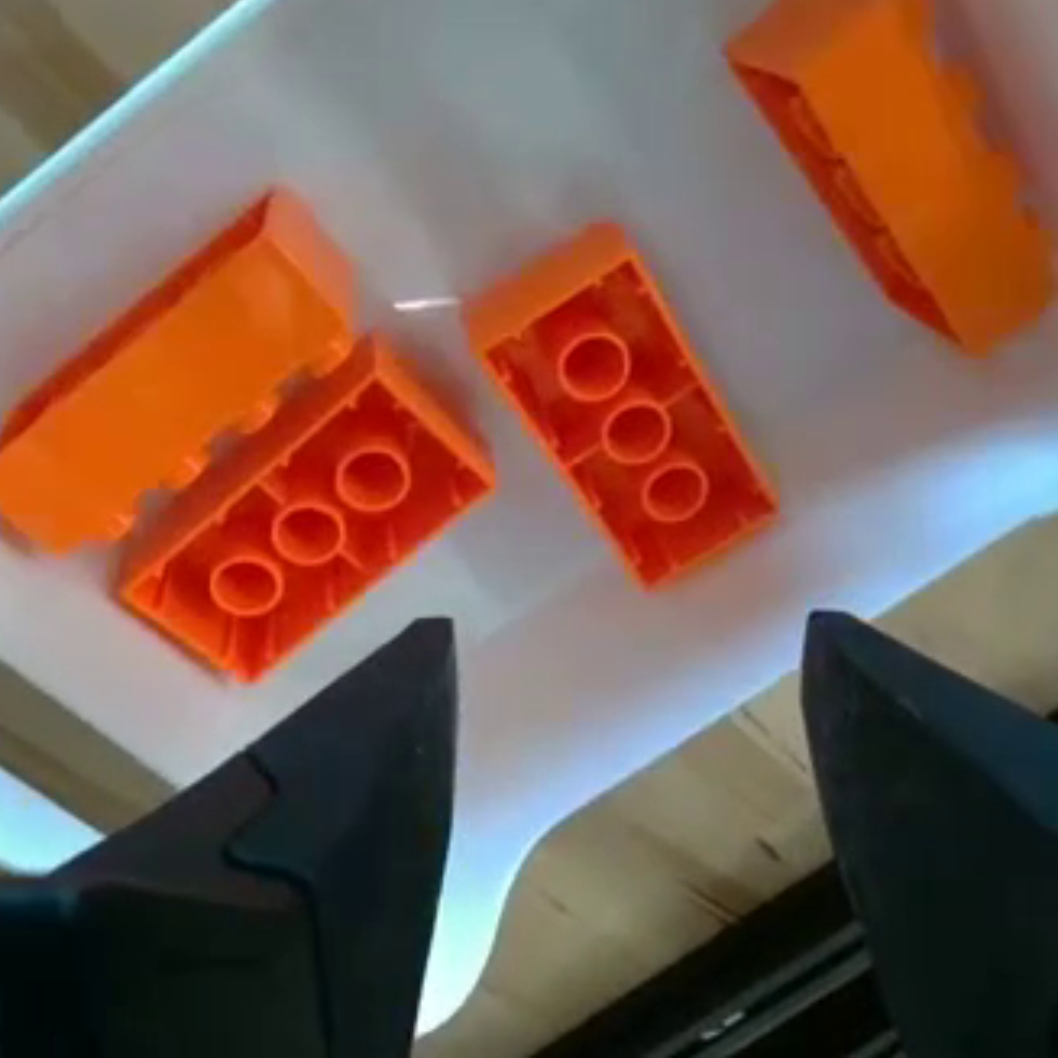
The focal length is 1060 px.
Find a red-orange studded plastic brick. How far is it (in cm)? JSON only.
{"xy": [574, 331], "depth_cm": 18.3}
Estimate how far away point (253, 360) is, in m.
0.17
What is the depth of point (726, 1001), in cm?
30.1
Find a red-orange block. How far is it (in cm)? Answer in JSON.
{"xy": [855, 92], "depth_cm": 16.2}
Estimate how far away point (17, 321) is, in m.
0.19
